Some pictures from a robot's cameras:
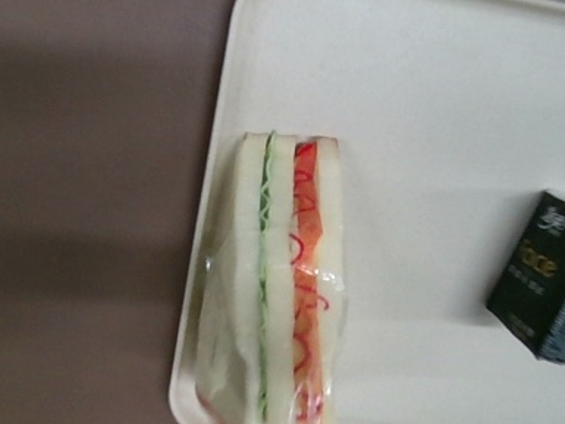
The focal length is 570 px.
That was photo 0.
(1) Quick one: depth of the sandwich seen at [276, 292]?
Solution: Approx. 0.233 metres
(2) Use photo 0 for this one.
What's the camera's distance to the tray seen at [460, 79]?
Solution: Approx. 0.300 metres
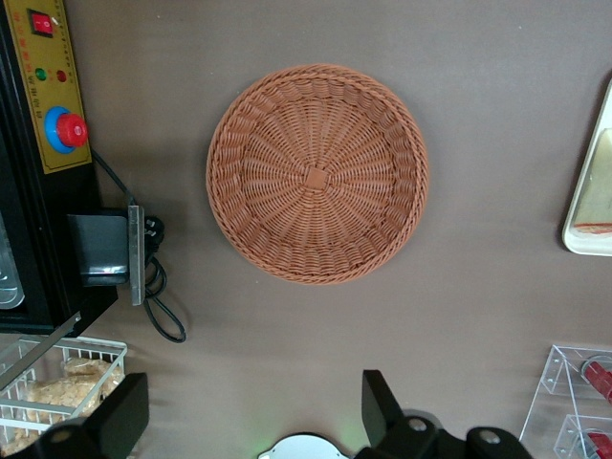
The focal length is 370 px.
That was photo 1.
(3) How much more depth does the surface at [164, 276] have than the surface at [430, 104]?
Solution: Approx. 0.106 metres
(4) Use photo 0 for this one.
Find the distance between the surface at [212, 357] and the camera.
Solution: Approx. 0.248 metres
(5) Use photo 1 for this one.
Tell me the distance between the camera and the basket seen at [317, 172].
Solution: Approx. 0.527 metres
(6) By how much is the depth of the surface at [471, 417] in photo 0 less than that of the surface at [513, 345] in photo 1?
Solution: 0.255 metres
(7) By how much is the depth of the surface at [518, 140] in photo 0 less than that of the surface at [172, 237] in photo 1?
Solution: 0.276 metres
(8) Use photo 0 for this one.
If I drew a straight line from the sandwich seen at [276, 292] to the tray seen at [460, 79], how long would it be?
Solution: Approx. 0.152 metres
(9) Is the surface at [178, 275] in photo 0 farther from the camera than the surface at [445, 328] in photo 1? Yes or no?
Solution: No
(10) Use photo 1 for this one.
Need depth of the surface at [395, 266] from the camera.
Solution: Approx. 0.585 metres
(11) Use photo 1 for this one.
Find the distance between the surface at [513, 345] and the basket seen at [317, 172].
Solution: Approx. 0.443 metres
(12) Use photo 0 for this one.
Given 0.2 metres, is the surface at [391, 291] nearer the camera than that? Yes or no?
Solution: No
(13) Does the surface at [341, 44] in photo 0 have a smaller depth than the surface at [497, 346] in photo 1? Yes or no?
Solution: Yes
